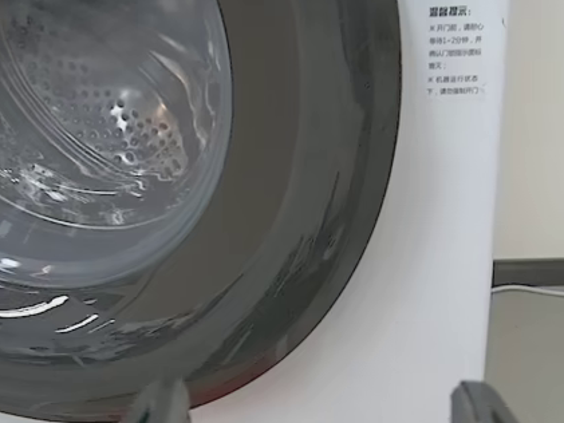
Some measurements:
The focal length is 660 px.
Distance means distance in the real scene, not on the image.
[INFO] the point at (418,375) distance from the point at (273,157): 210 mm
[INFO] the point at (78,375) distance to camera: 497 mm
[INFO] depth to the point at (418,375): 490 mm
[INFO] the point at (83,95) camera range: 494 mm
